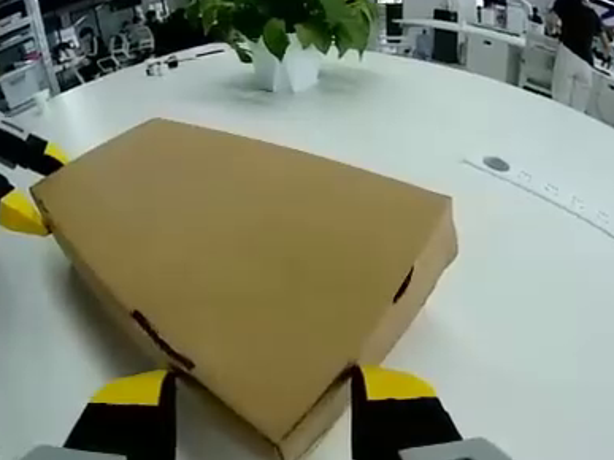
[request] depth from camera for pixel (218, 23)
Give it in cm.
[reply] 54.6 centimeters
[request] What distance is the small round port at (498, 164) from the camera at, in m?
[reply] 0.399 meters
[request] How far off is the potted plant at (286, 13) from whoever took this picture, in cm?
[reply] 51.7 centimeters
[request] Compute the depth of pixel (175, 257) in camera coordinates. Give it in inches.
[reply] 5.7 inches
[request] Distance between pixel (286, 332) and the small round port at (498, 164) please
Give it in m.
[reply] 0.414 meters
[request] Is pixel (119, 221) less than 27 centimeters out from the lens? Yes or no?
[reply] Yes
